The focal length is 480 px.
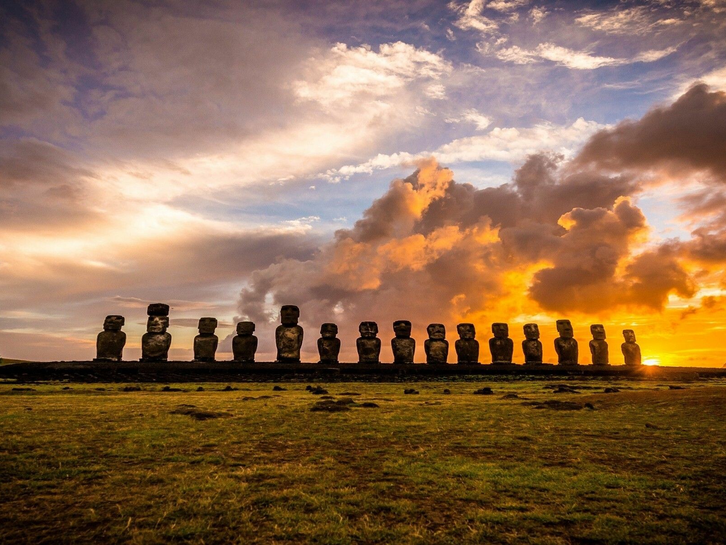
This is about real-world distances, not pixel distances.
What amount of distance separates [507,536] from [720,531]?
70.9 inches

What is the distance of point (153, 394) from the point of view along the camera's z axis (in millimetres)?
16116

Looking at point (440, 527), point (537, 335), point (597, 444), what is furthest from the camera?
point (537, 335)

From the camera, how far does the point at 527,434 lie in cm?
811

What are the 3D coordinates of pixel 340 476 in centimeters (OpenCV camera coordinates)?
(-26, 233, 546)

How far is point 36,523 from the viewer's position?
3959mm

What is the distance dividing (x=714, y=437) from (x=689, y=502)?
4.22m

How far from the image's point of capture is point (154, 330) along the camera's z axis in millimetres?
27524

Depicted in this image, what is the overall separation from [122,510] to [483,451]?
468 centimetres

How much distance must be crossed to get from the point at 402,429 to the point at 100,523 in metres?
5.53

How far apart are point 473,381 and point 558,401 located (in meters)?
14.2

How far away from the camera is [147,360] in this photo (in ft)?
87.6

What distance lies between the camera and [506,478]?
533cm

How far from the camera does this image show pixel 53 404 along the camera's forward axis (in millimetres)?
11669

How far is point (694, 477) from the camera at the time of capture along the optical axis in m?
5.46

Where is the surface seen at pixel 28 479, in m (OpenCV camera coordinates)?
(-3.57, 2.22, 5.16)

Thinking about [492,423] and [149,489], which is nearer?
[149,489]

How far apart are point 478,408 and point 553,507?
751cm

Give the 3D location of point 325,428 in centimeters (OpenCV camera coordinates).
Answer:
(-67, 283, 863)

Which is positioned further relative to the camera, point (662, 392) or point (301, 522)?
point (662, 392)

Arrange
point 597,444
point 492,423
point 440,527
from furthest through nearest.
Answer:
point 492,423
point 597,444
point 440,527

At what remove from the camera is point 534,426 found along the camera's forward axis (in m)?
8.99

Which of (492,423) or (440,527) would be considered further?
(492,423)
